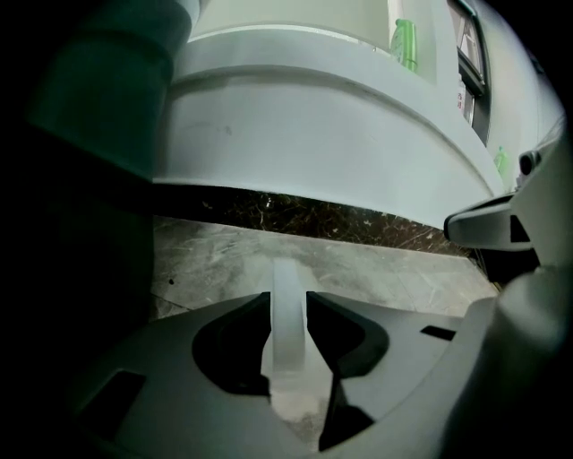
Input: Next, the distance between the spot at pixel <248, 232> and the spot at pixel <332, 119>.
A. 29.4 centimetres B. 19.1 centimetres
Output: A.
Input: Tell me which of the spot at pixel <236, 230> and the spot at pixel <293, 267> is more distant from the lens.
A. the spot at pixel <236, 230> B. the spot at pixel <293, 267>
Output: A.
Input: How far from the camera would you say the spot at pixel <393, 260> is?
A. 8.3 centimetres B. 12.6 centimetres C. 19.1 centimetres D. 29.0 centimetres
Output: D.
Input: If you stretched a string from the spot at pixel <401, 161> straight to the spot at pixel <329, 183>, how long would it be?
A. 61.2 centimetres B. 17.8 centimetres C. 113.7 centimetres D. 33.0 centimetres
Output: B.
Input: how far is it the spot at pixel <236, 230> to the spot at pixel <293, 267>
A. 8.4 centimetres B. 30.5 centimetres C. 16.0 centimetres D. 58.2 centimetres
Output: C.
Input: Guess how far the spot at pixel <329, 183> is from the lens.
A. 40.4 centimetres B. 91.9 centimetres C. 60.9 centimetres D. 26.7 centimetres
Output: D.
